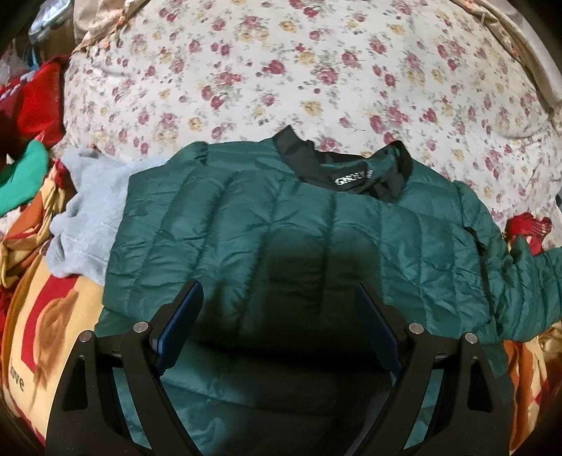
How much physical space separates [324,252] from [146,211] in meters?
0.163

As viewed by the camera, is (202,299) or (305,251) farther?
(305,251)

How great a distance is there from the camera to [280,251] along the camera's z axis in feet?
0.535

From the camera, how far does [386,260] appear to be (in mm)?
165

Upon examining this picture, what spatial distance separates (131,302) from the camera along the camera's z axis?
0.142 meters

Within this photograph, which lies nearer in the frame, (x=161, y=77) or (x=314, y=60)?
(x=314, y=60)

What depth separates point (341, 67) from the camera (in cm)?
23.7

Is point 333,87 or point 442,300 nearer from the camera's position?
point 442,300

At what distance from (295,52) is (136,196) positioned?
0.933 feet

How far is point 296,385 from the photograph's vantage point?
0.392ft

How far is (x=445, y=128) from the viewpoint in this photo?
248 mm

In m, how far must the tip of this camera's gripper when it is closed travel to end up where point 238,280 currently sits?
0.036

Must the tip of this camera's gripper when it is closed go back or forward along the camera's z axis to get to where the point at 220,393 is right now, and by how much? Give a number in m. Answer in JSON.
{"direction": "back", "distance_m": 0.020}

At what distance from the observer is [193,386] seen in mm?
110

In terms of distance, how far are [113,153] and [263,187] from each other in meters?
0.338

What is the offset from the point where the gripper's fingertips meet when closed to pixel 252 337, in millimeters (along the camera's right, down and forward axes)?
(-17, 37, 1)

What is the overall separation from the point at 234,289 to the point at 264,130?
22.0 centimetres

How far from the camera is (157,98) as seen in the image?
28.4cm

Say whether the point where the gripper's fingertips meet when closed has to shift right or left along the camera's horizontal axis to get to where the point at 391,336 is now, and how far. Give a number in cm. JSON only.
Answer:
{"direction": "right", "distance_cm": 4.3}

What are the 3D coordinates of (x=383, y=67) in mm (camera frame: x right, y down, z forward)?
(156, -241, 224)

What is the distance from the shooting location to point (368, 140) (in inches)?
10.34

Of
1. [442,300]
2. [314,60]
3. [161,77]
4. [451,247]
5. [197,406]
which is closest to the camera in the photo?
[197,406]

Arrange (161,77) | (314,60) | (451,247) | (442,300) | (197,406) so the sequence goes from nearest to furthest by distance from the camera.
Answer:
(197,406) → (442,300) → (451,247) → (314,60) → (161,77)

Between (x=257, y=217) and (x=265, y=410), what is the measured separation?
0.488ft

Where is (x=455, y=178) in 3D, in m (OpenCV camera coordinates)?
(0.285, -0.084, 0.255)

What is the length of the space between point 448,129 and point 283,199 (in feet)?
1.039

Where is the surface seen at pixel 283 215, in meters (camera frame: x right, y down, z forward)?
(0.004, -0.012, 0.181)
